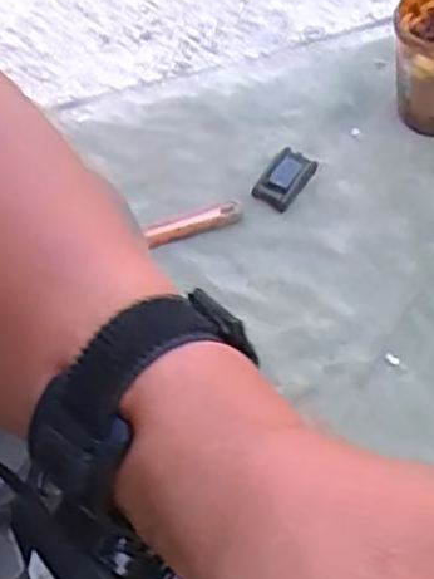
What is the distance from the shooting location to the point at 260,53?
4.132ft

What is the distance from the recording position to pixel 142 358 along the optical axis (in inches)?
9.07

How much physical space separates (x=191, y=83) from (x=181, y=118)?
0.07 meters

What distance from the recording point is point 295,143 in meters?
1.08

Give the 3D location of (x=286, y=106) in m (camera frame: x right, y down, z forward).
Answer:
(0.092, -0.230, 1.139)

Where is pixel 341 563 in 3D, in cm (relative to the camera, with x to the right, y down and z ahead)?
(2.7, 5.9, 17.1)

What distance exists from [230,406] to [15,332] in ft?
0.24

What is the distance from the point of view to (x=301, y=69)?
3.947ft

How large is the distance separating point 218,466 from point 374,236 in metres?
0.78

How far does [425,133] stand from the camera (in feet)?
3.50

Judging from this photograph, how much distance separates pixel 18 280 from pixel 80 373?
38 mm

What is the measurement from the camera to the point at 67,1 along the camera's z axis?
4.466 ft

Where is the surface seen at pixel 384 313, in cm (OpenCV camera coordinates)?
(18.1, 2.7, 90.1)

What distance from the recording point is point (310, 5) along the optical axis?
4.256ft

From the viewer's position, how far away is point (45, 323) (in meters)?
0.25

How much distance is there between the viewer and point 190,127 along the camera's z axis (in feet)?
3.75

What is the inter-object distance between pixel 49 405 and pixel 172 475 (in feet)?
0.17

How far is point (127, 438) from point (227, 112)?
976 millimetres
